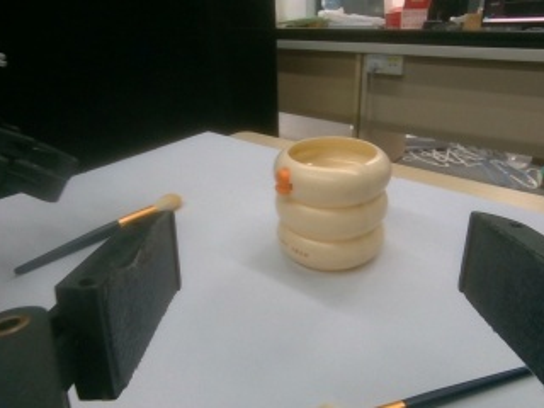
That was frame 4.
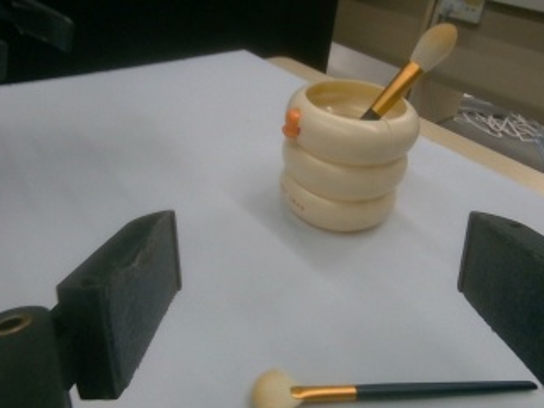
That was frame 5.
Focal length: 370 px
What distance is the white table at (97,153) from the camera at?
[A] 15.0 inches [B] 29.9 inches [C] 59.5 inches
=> A
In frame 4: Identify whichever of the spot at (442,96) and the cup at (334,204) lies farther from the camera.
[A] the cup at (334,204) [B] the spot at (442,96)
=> B
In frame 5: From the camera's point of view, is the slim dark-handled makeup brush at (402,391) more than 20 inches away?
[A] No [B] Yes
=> A
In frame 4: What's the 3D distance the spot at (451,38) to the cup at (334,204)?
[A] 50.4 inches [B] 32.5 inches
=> A
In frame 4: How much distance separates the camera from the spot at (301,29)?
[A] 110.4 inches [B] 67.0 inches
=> B
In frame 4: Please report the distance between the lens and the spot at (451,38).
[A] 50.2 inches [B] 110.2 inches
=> A
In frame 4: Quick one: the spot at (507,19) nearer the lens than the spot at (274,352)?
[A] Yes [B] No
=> B
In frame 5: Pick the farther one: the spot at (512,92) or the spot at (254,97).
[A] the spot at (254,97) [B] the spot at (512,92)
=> B
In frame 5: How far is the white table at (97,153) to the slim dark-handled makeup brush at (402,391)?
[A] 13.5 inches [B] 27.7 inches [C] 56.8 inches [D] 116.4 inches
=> A
